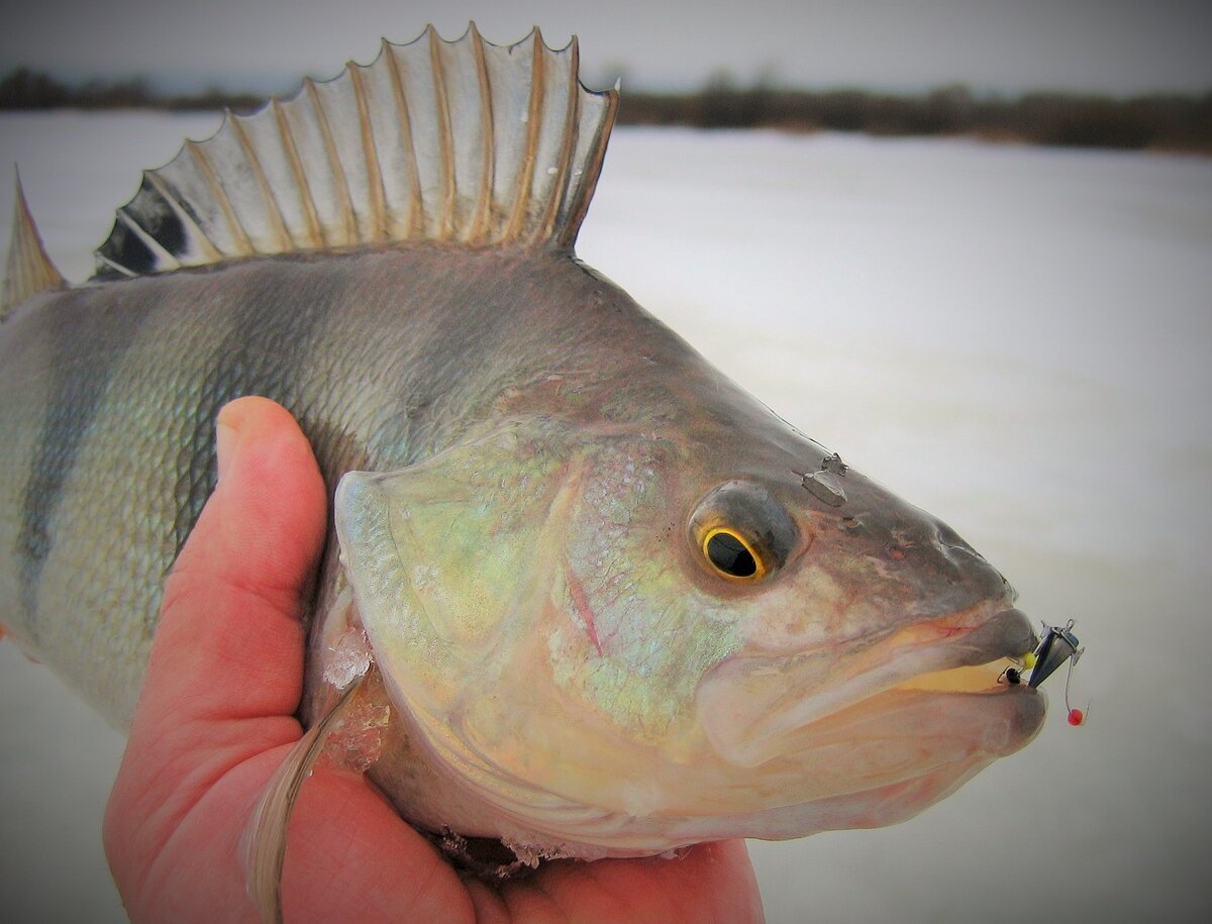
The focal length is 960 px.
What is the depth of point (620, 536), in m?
0.159
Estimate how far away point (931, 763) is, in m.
0.140
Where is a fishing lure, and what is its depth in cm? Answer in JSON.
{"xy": [1050, 662], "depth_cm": 14.6}
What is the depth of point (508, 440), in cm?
17.7
